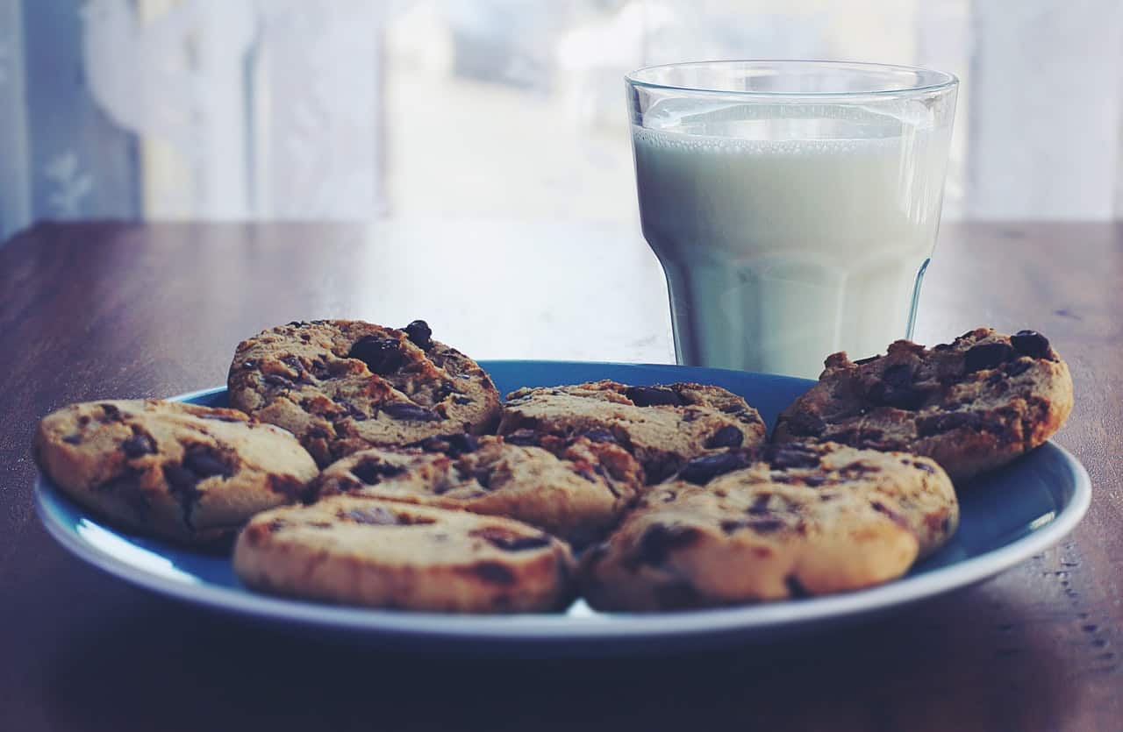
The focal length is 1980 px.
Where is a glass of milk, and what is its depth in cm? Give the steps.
Pixel: (790, 204)
Opposite edges: (748, 368), (825, 63)
Span in pixels = √((825 − 748)² + (368 − 63)²) = 315 px
Real span ≈ 9.3 cm
Depth = focal length × real span ÷ span in pixels = 1980 × 9.3 ÷ 315 = 58.5 cm
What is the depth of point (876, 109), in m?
0.554
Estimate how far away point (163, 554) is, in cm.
41.4
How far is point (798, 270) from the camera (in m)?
0.582
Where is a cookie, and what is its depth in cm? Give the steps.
Pixel: (770, 528)
Opposite edges: (582, 564), (953, 494)
Span in pixels = √((953 − 582)² + (564 − 494)²) = 378 px
Real span ≈ 7.1 cm
Depth = focal length × real span ÷ span in pixels = 1980 × 7.1 ÷ 378 = 37.2 cm
